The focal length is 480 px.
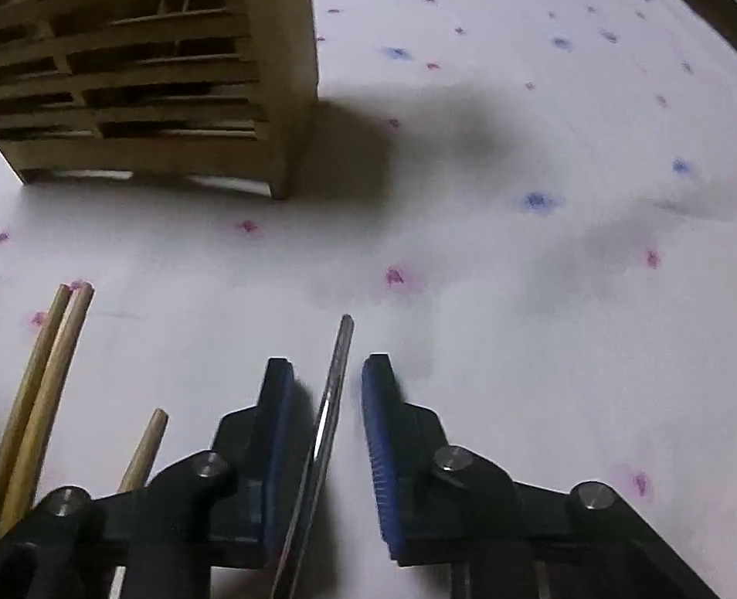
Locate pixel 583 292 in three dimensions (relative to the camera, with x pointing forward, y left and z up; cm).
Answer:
(14.1, -6.9, 0.1)

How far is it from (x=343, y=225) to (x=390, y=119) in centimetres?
6.0

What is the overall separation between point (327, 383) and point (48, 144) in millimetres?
150

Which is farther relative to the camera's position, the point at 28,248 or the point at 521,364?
the point at 28,248

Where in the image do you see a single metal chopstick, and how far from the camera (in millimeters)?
(342, 342), 136 millimeters

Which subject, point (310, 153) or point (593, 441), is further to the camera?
point (310, 153)

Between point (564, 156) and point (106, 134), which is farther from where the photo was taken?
point (564, 156)

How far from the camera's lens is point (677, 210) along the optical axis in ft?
0.514

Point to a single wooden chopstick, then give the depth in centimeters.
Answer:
(147, 450), 11.9 centimeters

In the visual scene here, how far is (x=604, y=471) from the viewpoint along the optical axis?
11.3cm

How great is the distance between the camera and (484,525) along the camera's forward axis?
0.219 ft

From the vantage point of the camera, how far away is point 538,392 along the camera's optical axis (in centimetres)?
12.6

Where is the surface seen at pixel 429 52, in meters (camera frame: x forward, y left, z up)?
(0.217, -0.033, 0.124)

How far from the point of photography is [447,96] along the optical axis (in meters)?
0.195

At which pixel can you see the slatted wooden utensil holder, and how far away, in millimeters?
[128,52], 121 millimeters

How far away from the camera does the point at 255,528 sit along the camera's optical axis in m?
0.068

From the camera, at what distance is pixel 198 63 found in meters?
0.122

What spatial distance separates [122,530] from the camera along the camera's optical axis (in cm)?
6.3

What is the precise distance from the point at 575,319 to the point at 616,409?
31 millimetres

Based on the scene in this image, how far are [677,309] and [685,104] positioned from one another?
0.133m
